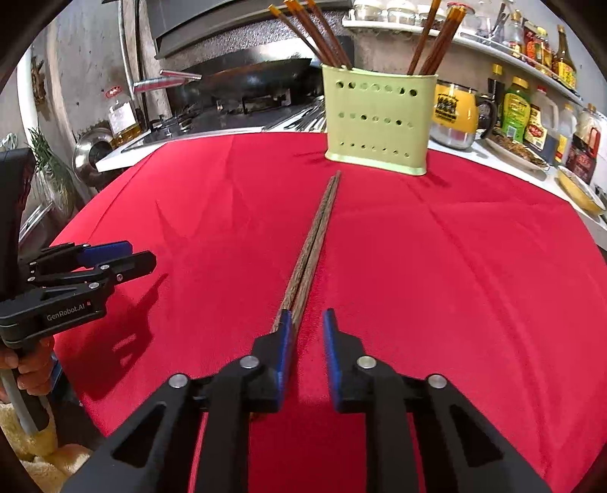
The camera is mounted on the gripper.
Find the depth of the spot at [161, 258]. Use metres.
0.195 m
Which of the two, the spot at [349, 242] or the spot at [272, 451], is further from the camera?
the spot at [349, 242]
Identify whichever of the spot at [186, 402] and the spot at [182, 83] lies farther from the camera.
the spot at [182, 83]
Which has the larger depth value, the spot at [249, 117] or the spot at [415, 253]?
the spot at [249, 117]
Q: distance between the spot at [161, 258] and the spot at [272, 451] (metres)?
0.190 m
